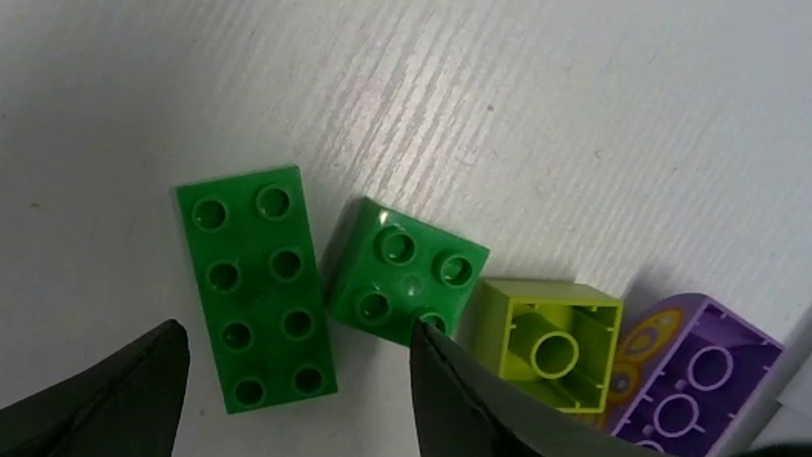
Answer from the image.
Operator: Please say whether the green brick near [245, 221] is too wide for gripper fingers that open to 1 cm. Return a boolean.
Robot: true
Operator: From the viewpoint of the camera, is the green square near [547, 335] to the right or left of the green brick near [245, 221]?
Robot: right
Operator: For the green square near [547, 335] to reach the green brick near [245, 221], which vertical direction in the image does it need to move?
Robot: up
